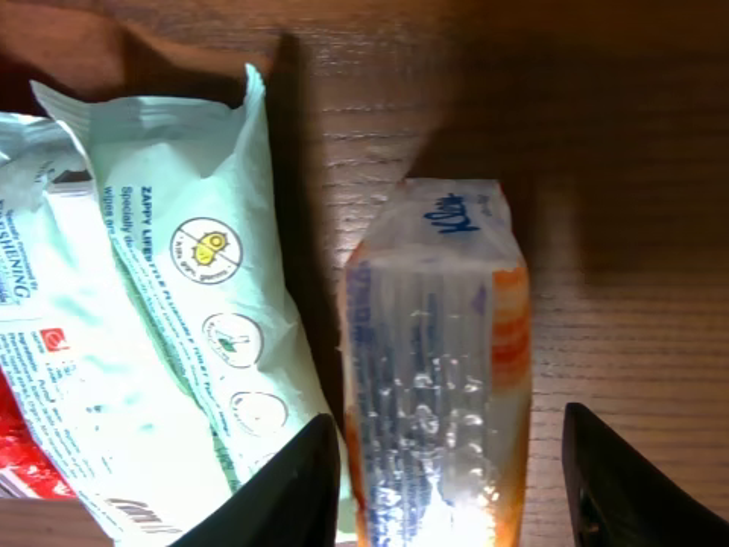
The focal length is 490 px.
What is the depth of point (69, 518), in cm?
16.7
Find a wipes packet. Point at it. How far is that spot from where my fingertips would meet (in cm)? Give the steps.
Where the fingertips would meet: at (438, 452), depth ≈ 9.5 cm
Wipes packet: at (435, 281), depth ≈ 6.4 cm
Forward = object depth - fingertip depth = 6.4 - 9.5 = -3.1 cm
Right of the fingertips ≈ 0.0 cm
Down from the fingertips ≈ -3.4 cm
Straight-line distance = √(forward² + right² + down²) = √((-3.1)² + 0.0² + (-3.4)²) = 4.6 cm
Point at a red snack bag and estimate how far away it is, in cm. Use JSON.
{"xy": [6, 470], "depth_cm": 12.5}
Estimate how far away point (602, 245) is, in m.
0.11
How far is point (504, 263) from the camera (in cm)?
6.4
